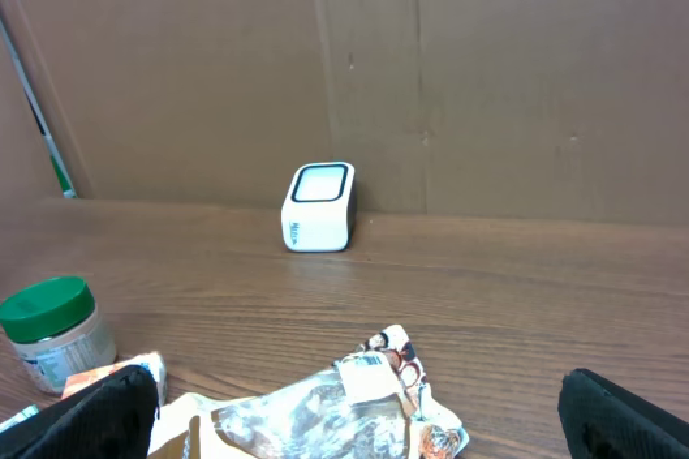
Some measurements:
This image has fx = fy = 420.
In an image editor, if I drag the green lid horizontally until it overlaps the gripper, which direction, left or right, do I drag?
right

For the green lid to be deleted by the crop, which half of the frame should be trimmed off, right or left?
left

